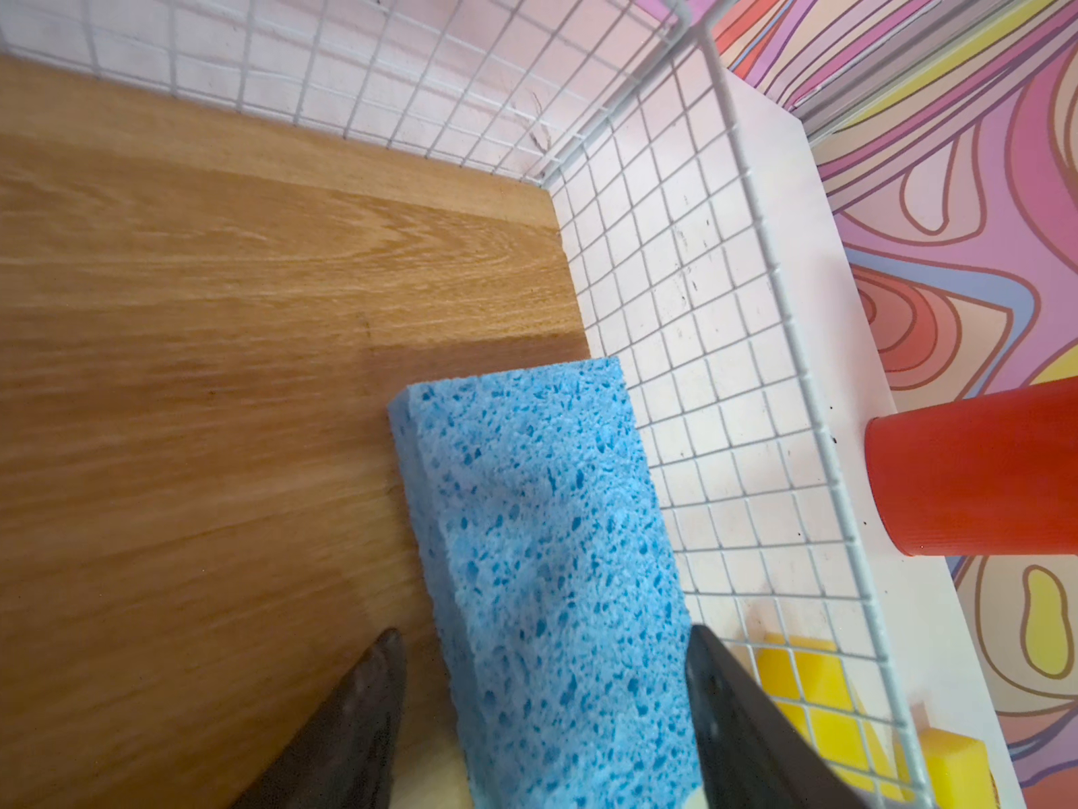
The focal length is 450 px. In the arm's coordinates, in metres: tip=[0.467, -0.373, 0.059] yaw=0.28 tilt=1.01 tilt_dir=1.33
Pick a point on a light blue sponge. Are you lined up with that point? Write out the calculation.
Light blue sponge: pixel (545, 547)
Going straight down, the gripper lands at: (509, 652)
Error right in the picture ≈ 0.010 m
Error up in the picture ≈ 0.022 m
Picture right, in the arm's axes = (cos(yaw), sin(yaw)) = (cos(0.28), sin(0.28)) = (0.961, 0.276)
Picture up, in the arm's axes = (-sin(yaw), cos(yaw)) = (-0.276, 0.961)
Move = error right × picture right + error up × picture up = 0.010 × (0.961, 0.276) + 0.022 × (-0.276, 0.961) = (0.004, 0.024) m
New position = tip + move = (0.467, -0.373) + (0.004, 0.024) = (0.471, -0.349) m
Distance to move = √(0.004² + 0.024²) = 0.024 m
Lined up (within 0.02 m)? 0.024 ≥ 0.02, so no
